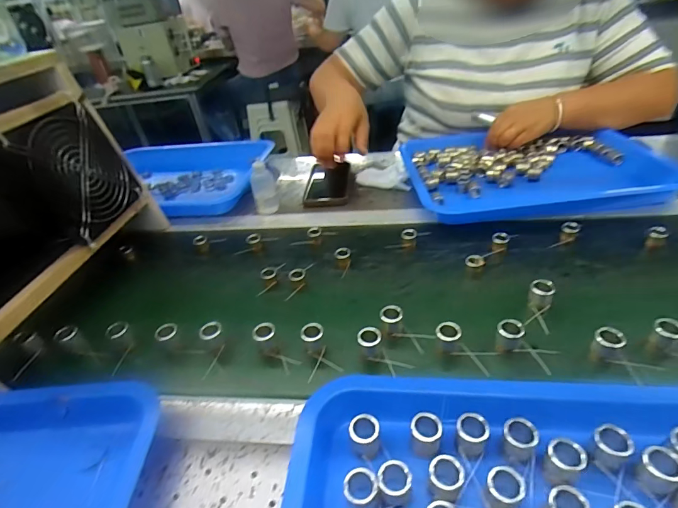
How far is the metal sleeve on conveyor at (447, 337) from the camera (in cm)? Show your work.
Opposite edges: (448, 321), (448, 353)
Actual size: about 3.2 cm
Apparent size = 353 - 321 = 32 px
Focal length: about 390 px
Distance = focal length * actual size / apparent size = 390 * 3.2 / 32 = 39.0 cm
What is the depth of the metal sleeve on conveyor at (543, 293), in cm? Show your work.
Opposite edges: (540, 279), (540, 310)
Actual size: about 3.4 cm
Apparent size = 310 - 279 = 31 px
Distance = focal length * actual size / apparent size = 390 * 3.4 / 31 = 42.8 cm
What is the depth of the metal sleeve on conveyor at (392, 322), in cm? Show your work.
Opposite edges: (390, 304), (390, 337)
Actual size: about 3.4 cm
Apparent size = 337 - 304 = 33 px
Distance = focal length * actual size / apparent size = 390 * 3.4 / 33 = 40.2 cm
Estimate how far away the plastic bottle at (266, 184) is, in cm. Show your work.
Opposite edges: (260, 160), (267, 215)
Actual size: about 8.9 cm
Apparent size = sqrt((267 - 260)^2 + (215 - 160)^2) = 55 px
Distance = focal length * actual size / apparent size = 390 * 8.9 / 55 = 63.1 cm
